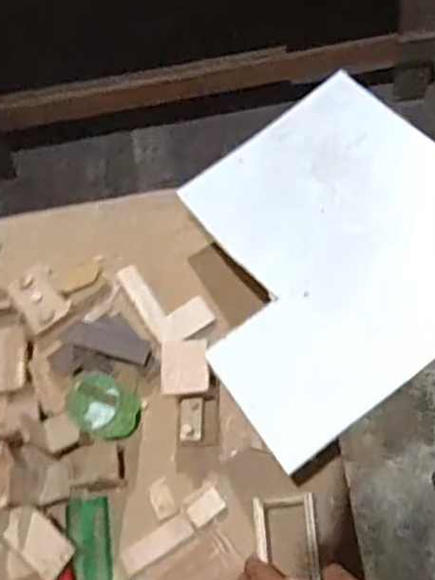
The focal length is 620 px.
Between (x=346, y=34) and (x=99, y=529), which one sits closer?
(x=99, y=529)

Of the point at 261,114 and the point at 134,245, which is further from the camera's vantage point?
the point at 261,114

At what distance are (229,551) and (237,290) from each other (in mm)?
280

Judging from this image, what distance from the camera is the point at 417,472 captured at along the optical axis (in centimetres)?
132.4

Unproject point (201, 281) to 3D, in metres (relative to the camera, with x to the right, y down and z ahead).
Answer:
(-0.016, -0.010, 0.739)

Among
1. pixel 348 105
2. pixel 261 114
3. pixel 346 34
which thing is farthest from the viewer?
pixel 261 114

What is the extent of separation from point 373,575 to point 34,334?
91.4 cm

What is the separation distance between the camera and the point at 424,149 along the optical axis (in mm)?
626

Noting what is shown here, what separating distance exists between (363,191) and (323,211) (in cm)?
4.6

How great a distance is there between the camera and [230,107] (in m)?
1.86

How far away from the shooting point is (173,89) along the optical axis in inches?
70.55

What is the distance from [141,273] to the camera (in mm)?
779

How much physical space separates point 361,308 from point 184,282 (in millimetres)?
256

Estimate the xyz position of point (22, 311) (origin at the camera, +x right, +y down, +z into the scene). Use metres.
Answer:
(-0.223, 0.026, 0.742)

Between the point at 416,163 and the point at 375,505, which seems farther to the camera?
the point at 375,505

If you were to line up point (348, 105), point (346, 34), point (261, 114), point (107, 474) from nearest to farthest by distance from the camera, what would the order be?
point (107, 474), point (348, 105), point (346, 34), point (261, 114)

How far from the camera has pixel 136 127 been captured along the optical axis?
188.8cm

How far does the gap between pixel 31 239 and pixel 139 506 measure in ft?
1.19

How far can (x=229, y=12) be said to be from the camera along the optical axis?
1.52m

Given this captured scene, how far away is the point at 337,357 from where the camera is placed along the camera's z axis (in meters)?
0.55

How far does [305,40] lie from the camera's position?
1629 mm

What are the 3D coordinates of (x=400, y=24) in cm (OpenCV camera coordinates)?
(47.8, -69.1, 157.0)

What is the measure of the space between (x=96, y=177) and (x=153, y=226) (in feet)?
3.80
